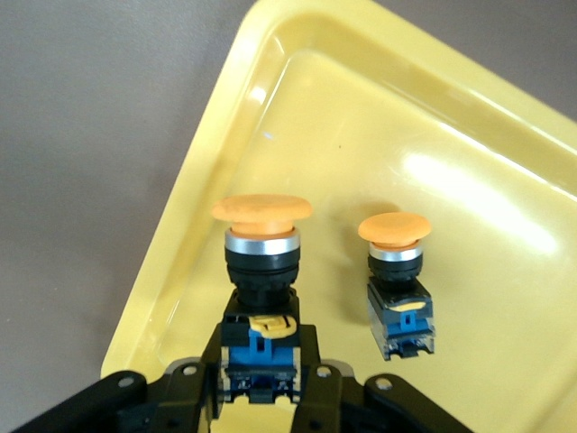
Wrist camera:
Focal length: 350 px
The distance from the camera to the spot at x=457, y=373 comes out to 24.7 centimetres.
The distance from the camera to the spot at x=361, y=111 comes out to 19.5 centimetres.
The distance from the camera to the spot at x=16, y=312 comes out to 21.8 centimetres.
